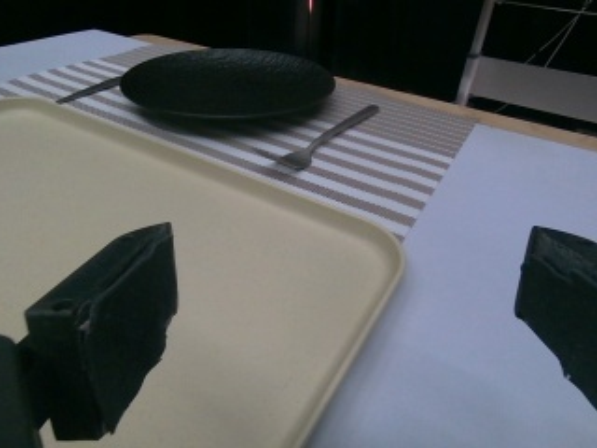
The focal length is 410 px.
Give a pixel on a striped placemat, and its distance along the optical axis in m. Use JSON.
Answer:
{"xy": [396, 163], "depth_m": 0.326}

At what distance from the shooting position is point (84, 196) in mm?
265

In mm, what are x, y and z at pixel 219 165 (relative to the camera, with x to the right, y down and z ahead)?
(-55, -41, 283)

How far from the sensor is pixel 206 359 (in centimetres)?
17.5

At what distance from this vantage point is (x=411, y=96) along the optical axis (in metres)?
0.495

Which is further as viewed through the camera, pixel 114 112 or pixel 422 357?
pixel 114 112

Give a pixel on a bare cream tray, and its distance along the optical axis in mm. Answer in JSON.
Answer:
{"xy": [25, 196], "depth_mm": 263}

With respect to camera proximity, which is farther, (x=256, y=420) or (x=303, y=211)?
(x=303, y=211)

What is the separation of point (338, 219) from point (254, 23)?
142.5cm

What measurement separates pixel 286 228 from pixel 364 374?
0.337 ft

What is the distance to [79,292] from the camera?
6.5 centimetres

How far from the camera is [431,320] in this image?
0.199m

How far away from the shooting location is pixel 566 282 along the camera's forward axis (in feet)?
0.259

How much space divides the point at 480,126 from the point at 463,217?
0.169 meters

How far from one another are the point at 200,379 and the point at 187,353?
0.048 ft

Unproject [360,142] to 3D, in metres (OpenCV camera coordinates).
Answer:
(0.055, -0.071, 0.352)

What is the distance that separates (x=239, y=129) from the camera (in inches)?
14.16

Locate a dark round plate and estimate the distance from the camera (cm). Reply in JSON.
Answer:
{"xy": [224, 84], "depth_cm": 42.8}

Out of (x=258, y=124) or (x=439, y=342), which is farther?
(x=258, y=124)

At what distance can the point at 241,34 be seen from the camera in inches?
58.35

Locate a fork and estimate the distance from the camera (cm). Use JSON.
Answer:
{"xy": [321, 140], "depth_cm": 34.6}
